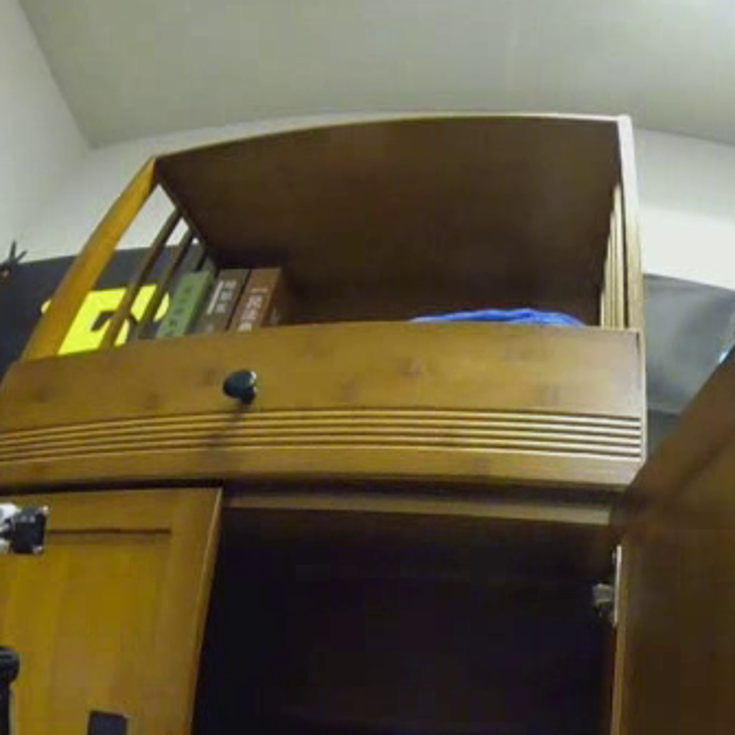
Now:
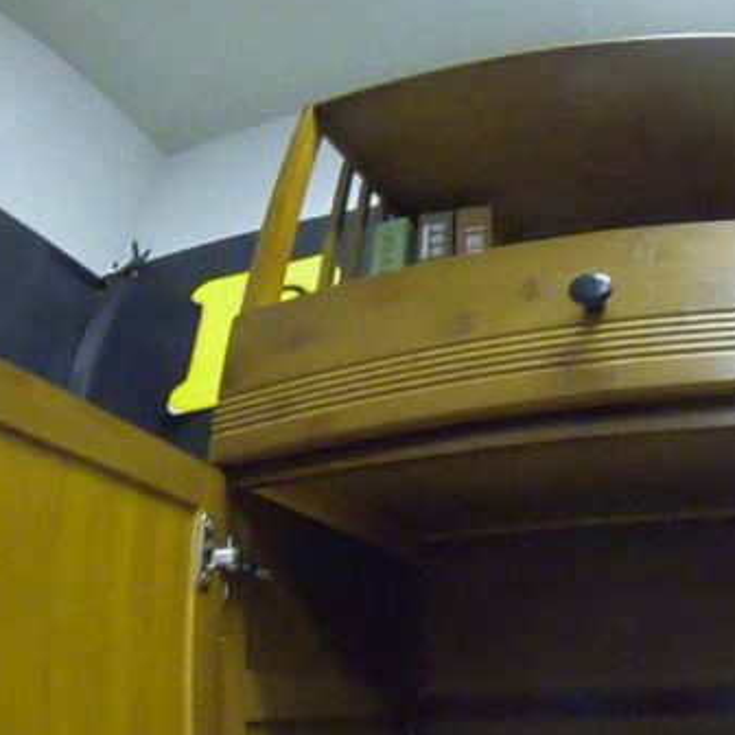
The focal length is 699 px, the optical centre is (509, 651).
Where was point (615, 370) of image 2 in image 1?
[245, 455]
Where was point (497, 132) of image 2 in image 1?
[306, 198]
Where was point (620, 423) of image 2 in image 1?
[247, 499]
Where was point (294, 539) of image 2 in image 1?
hidden
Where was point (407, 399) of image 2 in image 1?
[96, 461]
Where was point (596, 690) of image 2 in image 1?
[267, 714]
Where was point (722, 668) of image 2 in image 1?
[376, 708]
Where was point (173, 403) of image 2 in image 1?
out of view
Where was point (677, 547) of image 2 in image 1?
[356, 597]
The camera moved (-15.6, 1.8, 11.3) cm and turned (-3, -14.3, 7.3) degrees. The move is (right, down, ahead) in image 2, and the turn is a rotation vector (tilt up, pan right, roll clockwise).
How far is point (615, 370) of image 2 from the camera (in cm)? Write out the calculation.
Match in image 1: (245, 455)
Lens distortion: too large to triangulate
Depth by eye ~ 37.1 cm
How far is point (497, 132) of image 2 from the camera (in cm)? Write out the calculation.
Match in image 1: (306, 198)
Lens distortion: too large to triangulate
Depth by eye ~ 61.0 cm
